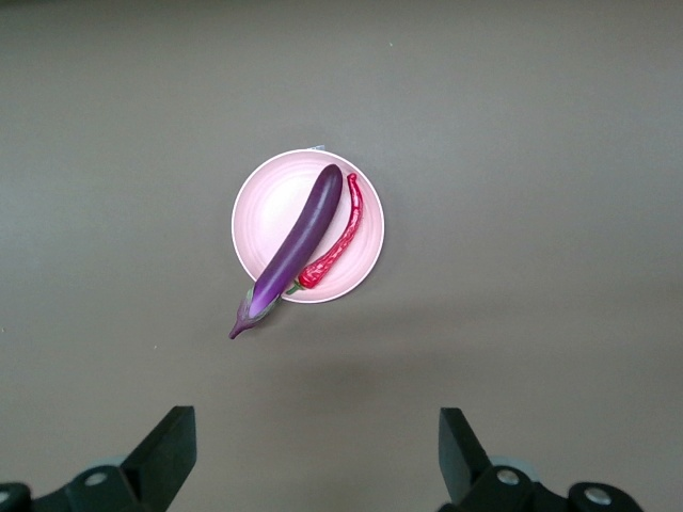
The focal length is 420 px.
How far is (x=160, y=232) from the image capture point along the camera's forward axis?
56.6 centimetres

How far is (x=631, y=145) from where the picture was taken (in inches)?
20.79

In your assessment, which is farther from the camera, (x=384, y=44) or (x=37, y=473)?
(x=37, y=473)

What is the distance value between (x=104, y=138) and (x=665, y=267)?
769mm

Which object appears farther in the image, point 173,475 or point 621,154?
point 621,154

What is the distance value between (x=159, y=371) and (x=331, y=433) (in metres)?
0.26

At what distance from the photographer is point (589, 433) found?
56.0 cm

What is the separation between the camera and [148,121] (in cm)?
55.4

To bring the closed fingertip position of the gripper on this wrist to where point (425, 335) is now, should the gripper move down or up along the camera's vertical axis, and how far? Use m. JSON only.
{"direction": "down", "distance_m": 0.039}

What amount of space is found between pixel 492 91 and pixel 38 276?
670 millimetres

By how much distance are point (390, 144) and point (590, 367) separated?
403 mm

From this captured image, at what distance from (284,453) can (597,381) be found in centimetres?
44.1

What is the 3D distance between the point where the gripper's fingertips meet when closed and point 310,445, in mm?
463

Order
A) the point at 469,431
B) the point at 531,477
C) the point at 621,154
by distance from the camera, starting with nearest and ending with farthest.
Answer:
1. the point at 469,431
2. the point at 621,154
3. the point at 531,477

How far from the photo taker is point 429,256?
0.55 m

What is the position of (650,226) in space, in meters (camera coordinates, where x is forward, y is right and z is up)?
(0.534, 0.398, 0.044)

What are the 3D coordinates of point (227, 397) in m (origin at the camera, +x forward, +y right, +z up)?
(0.580, -0.165, -0.193)

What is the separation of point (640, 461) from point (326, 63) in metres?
0.68

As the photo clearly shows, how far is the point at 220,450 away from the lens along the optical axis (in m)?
0.59

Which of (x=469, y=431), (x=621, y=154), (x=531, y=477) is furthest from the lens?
(x=531, y=477)

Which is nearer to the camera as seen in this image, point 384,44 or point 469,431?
point 469,431

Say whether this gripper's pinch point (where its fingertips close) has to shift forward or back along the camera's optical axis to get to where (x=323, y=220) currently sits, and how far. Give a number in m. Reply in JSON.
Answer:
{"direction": "forward", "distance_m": 0.352}

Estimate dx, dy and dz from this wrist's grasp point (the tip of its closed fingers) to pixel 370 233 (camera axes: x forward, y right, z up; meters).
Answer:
(0.374, 0.044, 0.098)

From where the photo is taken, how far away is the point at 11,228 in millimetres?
576

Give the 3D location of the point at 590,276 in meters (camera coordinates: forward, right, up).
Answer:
(0.543, 0.325, -0.021)

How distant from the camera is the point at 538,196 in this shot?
1.768 ft

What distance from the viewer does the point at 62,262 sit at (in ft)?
1.89
